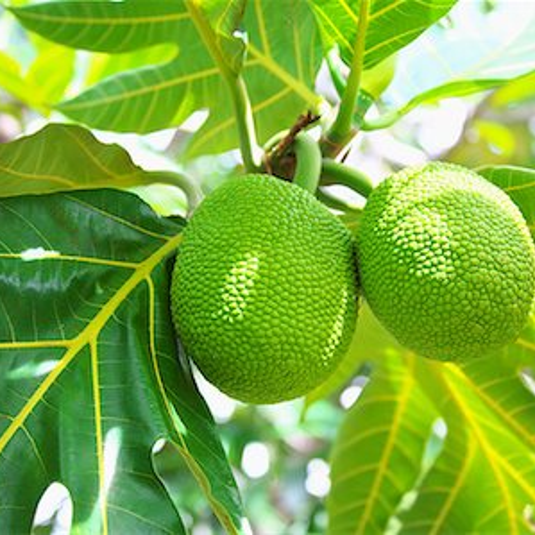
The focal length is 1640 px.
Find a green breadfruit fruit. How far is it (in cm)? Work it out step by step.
Position in the image: (265, 290)
Edges: (258, 176), (271, 401)
Size in pixels = √((271 - 258)² + (401 - 176)²) = 225 px
Physical size ≈ 14.5 cm
Depth = focal length × physical size / size in pixels = 1640 × 14.5 / 225 = 105.7 cm
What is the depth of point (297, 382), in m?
1.048
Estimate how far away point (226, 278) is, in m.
1.040
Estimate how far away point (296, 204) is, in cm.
107.9
